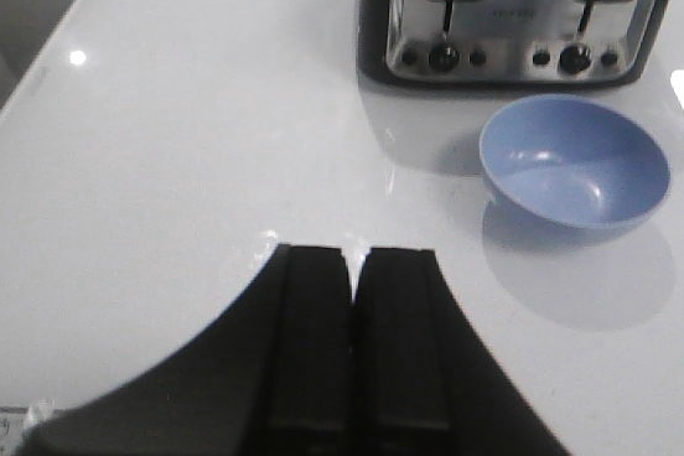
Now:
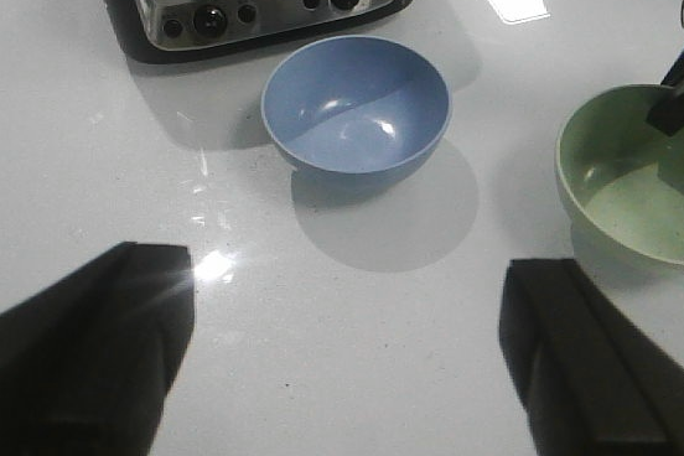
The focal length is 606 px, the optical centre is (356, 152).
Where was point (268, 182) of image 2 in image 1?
[462, 211]
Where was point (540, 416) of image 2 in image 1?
on the gripper
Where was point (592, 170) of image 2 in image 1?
out of view
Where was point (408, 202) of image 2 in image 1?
[597, 267]
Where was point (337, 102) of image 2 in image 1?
[549, 155]
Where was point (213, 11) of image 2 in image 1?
[449, 50]
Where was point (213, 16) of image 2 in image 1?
[448, 54]
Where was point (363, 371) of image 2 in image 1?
hidden
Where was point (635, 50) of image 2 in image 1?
out of view
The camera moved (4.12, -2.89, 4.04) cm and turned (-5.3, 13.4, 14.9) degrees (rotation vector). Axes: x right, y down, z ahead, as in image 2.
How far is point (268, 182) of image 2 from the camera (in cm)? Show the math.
Match in image 1: (462, 211)
Lens distortion: small
With the camera's turn undone = (462, 211) rotated by (5.3, -13.4, -14.9) degrees = (325, 144)
Disparity in x = 325 - 268 = 57 px
Pixels from centre = 325 - 356 = -31 px
Depth = (focal length * move right - pixels from centre * move ahead) / disparity = (606 * 4.12 - (-31) * 4.04) / 57 = (2496.72 - (-125.24)) / 57 = 2621.96 / 57 = 46.0 cm
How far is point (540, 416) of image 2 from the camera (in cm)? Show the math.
Match in image 1: it moves with the camera, so can't triangulate
Depth by eye: about 8.8 cm
